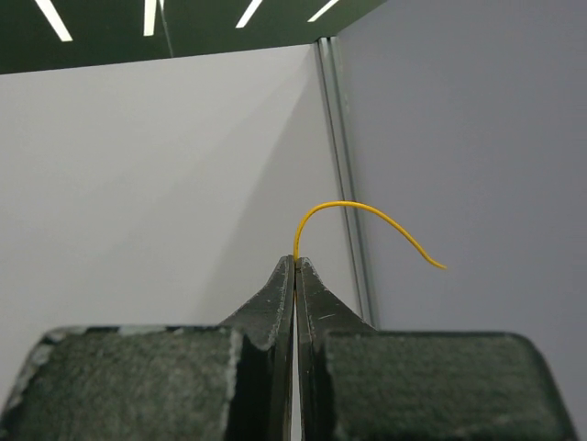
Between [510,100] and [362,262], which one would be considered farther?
[362,262]

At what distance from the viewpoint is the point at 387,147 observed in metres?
0.58

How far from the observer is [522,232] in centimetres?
41.3

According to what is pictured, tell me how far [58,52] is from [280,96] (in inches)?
78.20

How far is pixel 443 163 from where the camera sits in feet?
1.60

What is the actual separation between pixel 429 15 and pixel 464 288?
1.201 feet

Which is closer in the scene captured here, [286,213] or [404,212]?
[404,212]

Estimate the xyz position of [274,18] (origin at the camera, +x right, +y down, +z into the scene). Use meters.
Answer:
(-0.133, -1.179, 2.059)

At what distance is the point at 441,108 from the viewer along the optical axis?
47.2cm

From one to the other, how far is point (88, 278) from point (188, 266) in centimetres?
14.9

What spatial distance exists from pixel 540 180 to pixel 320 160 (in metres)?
0.37

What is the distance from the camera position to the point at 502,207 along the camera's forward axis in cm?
42.9

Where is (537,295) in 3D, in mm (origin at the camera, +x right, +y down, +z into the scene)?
(280, 84, 413)

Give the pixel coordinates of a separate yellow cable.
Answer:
(369, 208)

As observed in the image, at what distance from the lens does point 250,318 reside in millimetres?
82

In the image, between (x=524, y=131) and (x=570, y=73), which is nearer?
(x=570, y=73)

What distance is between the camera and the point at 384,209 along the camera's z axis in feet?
2.04

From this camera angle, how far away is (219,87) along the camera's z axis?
1.987 feet
